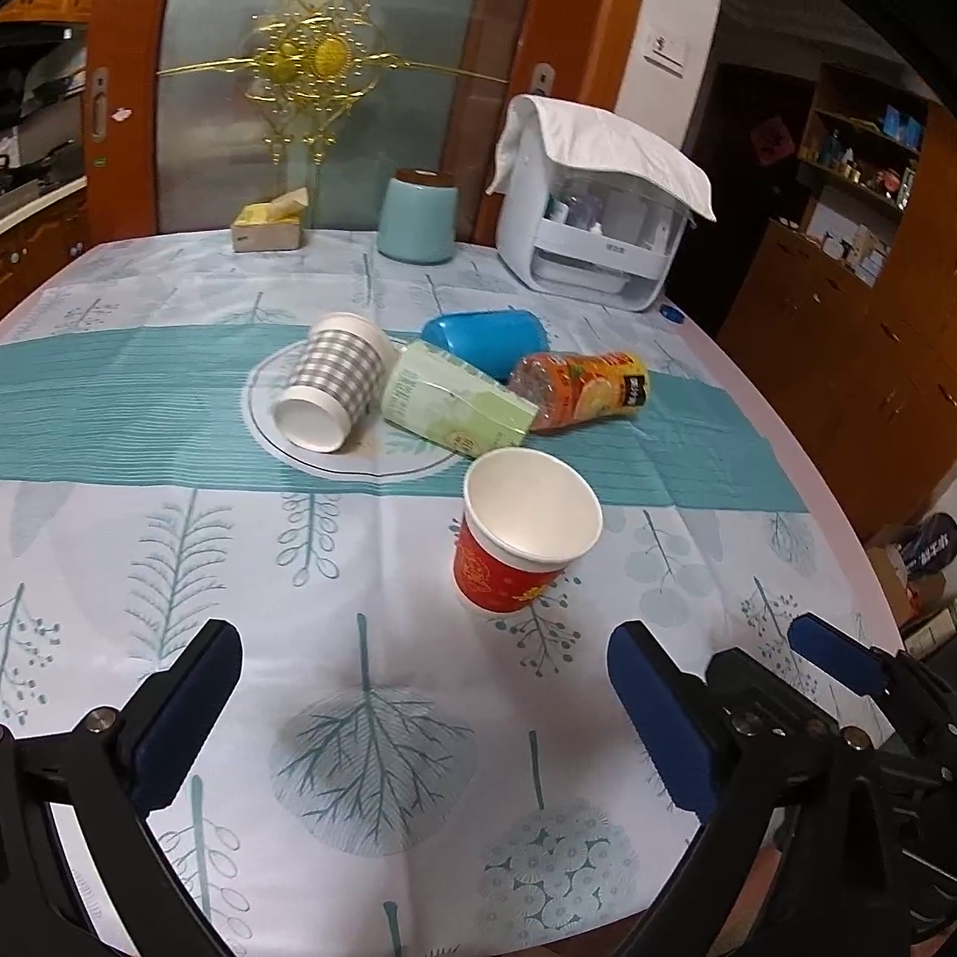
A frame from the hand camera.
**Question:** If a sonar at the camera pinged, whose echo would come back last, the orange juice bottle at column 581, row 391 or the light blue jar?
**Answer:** the light blue jar

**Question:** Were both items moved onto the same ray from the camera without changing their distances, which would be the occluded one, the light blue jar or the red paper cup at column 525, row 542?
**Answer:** the light blue jar

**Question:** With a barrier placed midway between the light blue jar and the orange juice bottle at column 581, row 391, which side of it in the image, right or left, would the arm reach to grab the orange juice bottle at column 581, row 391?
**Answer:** right

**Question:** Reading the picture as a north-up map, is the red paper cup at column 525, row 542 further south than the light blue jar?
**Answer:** yes

